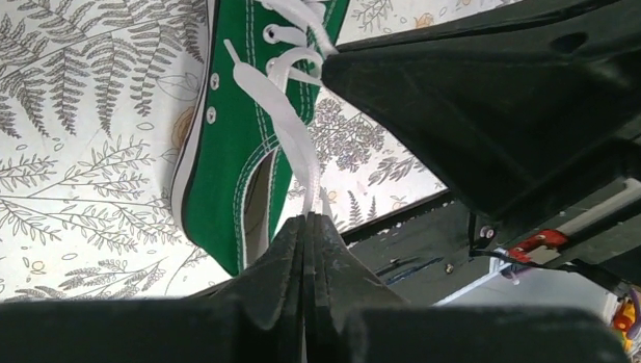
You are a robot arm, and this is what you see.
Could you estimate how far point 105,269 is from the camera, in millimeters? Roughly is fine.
278 mm from the camera.
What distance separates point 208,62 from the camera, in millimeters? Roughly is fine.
About 261 mm.
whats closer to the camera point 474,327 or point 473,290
Pretty sure it's point 474,327.
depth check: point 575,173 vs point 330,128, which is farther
The more distant is point 330,128.
